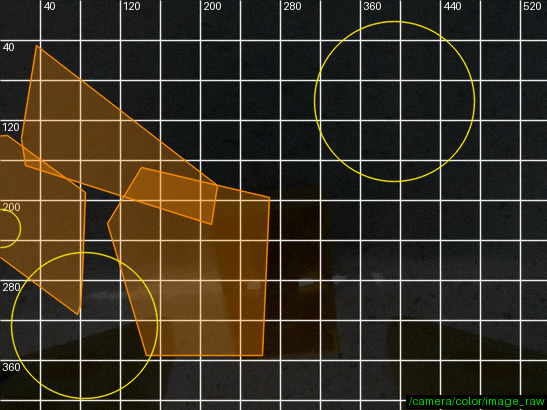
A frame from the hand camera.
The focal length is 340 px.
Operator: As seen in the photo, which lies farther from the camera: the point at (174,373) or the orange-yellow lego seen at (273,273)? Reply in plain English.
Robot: The point at (174,373) is farther.
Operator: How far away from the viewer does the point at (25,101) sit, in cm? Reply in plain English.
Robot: It's 10.0 centimetres away.
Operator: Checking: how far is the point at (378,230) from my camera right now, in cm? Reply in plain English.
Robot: 11.3 centimetres from the camera.
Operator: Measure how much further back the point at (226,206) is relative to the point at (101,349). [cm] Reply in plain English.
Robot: It's 2.4 centimetres farther away.
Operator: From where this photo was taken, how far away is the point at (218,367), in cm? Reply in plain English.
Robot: Looks like 12.9 centimetres.
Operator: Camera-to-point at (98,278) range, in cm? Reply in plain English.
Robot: I'd say 11.7 centimetres.
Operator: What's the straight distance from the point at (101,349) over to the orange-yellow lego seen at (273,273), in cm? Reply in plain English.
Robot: They're about 4.5 centimetres apart.
